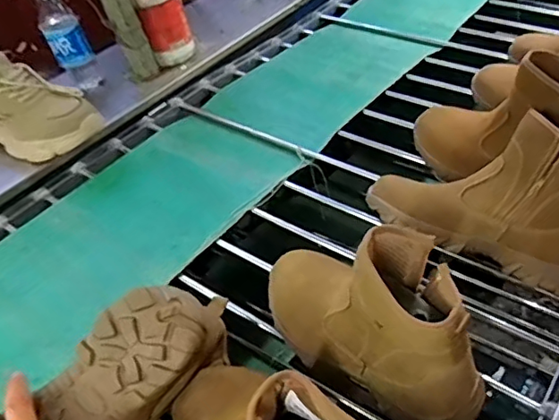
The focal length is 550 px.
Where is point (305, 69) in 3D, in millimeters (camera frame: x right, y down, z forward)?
(54, -277, 1094)

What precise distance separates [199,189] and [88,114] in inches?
8.78

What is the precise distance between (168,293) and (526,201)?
0.39 metres

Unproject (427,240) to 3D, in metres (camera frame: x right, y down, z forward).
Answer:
(0.134, 0.027, 0.485)

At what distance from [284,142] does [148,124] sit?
266 millimetres

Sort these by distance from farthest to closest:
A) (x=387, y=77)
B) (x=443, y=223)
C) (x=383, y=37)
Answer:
(x=383, y=37) > (x=387, y=77) > (x=443, y=223)

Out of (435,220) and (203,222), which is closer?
(435,220)

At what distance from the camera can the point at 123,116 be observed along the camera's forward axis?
108.7 cm

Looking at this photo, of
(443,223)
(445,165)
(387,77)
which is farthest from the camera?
(387,77)

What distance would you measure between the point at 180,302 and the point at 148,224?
324 mm

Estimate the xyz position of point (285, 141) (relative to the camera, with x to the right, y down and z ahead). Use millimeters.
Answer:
(14, -113, 929)

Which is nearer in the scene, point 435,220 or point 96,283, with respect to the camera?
point 435,220

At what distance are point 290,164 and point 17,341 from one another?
426 millimetres

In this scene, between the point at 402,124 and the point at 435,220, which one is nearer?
the point at 435,220

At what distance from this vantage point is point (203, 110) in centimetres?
104.0

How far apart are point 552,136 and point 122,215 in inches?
23.74

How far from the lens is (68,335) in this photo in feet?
2.40

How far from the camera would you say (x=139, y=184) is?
2.971ft

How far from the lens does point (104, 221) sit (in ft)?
2.80

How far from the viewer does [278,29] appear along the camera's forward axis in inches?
48.13

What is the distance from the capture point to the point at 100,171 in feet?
3.18

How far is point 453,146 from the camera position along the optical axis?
0.73 m

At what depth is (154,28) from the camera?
1045mm
